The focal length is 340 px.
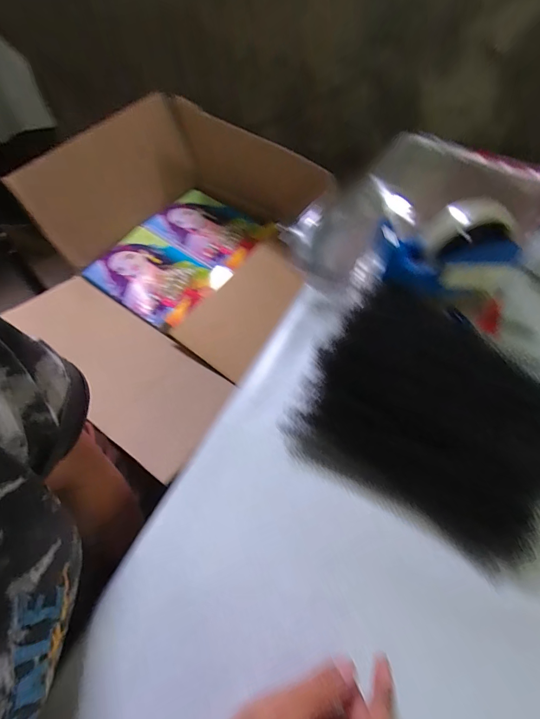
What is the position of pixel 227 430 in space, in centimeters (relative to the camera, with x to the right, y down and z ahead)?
(-4.4, 7.4, 35.5)

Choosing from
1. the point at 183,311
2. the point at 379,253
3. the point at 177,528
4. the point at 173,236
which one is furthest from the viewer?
the point at 173,236

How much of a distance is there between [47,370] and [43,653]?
0.171 m

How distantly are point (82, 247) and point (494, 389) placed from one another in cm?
103.8

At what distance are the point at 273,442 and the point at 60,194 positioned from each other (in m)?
0.830

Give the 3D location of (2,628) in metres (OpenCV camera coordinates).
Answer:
(-0.136, 0.137, 0.172)

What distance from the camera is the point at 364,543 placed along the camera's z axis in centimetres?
30.7

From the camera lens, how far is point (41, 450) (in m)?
0.231

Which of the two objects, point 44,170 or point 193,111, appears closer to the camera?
point 193,111

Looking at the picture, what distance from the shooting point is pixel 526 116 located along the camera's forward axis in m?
0.666

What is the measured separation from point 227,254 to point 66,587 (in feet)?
1.842

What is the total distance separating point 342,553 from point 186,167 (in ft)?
2.588

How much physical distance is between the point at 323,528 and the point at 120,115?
737 millimetres

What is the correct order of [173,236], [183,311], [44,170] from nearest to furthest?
[183,311], [173,236], [44,170]

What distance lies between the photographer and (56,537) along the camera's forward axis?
22.1 cm

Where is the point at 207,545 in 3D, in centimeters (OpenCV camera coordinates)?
(-5.8, 17.0, 31.1)

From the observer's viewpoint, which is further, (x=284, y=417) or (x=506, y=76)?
(x=506, y=76)

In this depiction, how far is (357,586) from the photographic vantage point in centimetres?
29.4

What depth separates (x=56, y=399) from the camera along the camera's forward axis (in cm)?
23.4

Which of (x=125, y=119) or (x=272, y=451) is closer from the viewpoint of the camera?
(x=272, y=451)

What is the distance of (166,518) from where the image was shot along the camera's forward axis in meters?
0.317

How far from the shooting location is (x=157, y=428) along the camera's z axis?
0.484m

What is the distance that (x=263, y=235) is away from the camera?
2.197 feet
